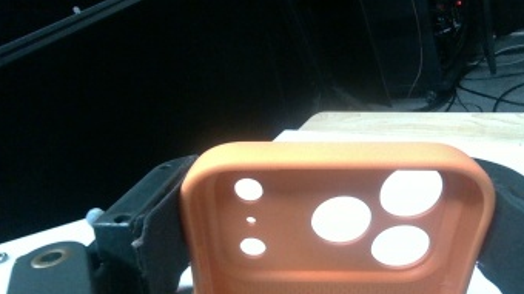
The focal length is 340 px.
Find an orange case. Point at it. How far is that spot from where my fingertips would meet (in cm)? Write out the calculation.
Where the fingertips would meet: at (320, 177), depth ≈ 11.2 cm
Orange case: at (312, 293), depth ≈ 9.4 cm
Forward = object depth - fingertip depth = 9.4 - 11.2 = -1.8 cm
Right of the fingertips ≈ -0.4 cm
Down from the fingertips ≈ 3.2 cm
Total distance = √(forward² + right² + down²) = √((-1.8)² + (-0.4)² + 3.2²) = 3.7 cm
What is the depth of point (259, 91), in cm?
144.3
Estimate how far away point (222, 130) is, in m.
1.323
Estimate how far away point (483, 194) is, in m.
0.076
